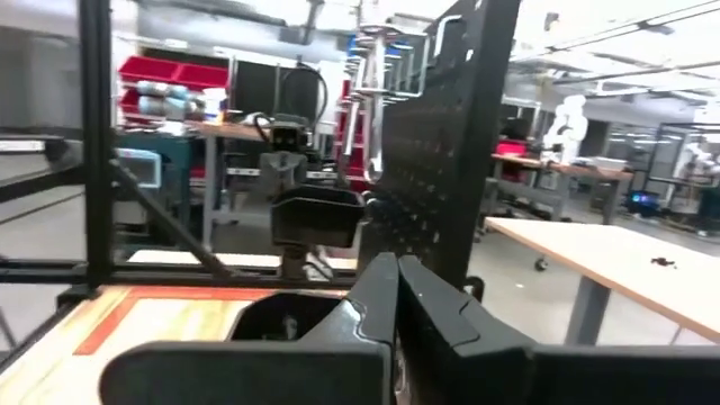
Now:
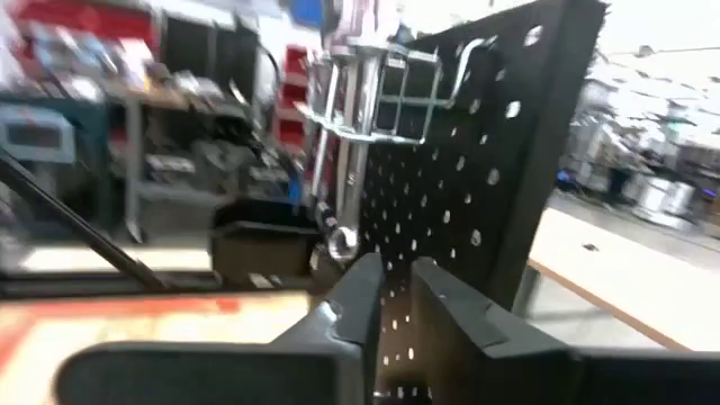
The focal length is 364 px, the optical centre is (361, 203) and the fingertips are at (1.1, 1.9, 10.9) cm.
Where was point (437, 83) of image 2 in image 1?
[426, 50]
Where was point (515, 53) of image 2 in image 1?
[470, 16]
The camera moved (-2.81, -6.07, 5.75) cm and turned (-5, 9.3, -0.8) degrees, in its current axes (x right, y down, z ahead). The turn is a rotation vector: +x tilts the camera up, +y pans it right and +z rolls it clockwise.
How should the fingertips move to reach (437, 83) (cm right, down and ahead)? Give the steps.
In image 1: (426, 50)
Lens distortion: small
Without the rotation = (426, 50) rotated by (5, -9.3, 0.8) degrees = (370, 15)
Disparity in y = 15 - 83 = -68 px
Pixels from centre = 15 - 203 = -188 px
Depth = (focal length × move down - pixels from centre × move ahead) / disparity = (364 × (-6.07) - (-188) × 5.75) / (-68) = (-2209.48 - (-1081)) / (-68) = -1128.48 / (-68) = 16.6 cm
Right of the camera = (x - centre x) × depth / focal length = (437 - 361) × 16.6 / 364 = 3.5 cm
Down from the camera = (y - centre y) × depth / focal length = (83 - 203) × 16.6 / 364 = -5.5 cm
Offset = (right, down, depth) - fingertips = (3.5, -5.5, 16.6) - (1.1, 1.9, 10.9) = (2.4, -7.4, 5.7) cm
Between the fingers? no
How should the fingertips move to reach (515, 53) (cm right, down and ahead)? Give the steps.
In image 1: (470, 16)
Lens distortion: small
Without the rotation = (470, 16) rotated by (5, -9.3, 0.8) degrees = (415, -17)
Disparity in x = 415 - 515 = -100 px
Pixels from centre = 415 - 361 = 54 px
Depth = (focal length × move right - pixels from centre × move ahead) / disparity = (364 × (-2.81) - 54 × 5.75) / (-100) = (-1022.84 - 310.5) / (-100) = -1333.34 / (-100) = 13.3 cm
Right of the camera = (x - centre x) × depth / focal length = (515 - 361) × 13.3 / 364 = 5.6 cm
Down from the camera = (y - centre y) × depth / focal length = (53 - 203) × 13.3 / 364 = -5.5 cm
Offset = (right, down, depth) - fingertips = (5.6, -5.5, 13.3) - (1.1, 1.9, 10.9) = (4.5, -7.4, 2.4) cm
Between the fingers? no
